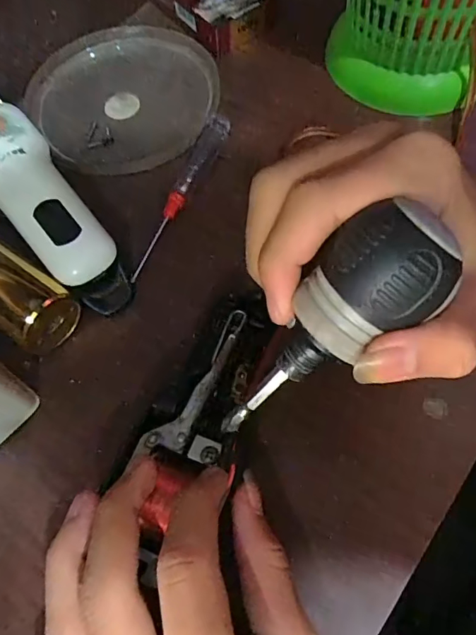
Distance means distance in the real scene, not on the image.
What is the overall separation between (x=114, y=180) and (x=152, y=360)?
0.133m

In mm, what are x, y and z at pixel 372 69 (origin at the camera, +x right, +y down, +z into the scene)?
(89, -164, 317)

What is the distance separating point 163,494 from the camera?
19.5 centimetres

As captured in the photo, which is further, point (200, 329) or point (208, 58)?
point (208, 58)

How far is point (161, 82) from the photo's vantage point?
1.159ft

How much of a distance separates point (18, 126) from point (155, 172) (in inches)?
3.27

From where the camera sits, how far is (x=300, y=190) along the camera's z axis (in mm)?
152

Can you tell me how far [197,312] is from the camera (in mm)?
252

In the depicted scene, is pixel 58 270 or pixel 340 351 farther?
pixel 58 270

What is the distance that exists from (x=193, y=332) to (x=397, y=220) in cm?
13.3

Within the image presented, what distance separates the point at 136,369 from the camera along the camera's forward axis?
0.821 ft

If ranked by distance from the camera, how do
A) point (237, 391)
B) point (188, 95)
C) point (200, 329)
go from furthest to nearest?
point (188, 95) → point (200, 329) → point (237, 391)

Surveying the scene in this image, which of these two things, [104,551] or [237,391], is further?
[237,391]

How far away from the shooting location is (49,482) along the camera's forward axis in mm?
230

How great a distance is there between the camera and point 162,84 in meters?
0.353

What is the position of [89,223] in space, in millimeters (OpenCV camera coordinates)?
(-80, -51, 259)

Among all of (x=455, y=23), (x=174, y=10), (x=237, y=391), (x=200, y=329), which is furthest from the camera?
(x=174, y=10)

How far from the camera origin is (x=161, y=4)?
386 millimetres

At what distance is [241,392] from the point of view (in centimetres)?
21.9

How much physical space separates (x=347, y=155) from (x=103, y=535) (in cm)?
15.3

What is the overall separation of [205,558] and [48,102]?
32.3 cm

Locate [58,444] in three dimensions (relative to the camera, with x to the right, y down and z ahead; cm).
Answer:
(-8.9, 6.3, 23.9)
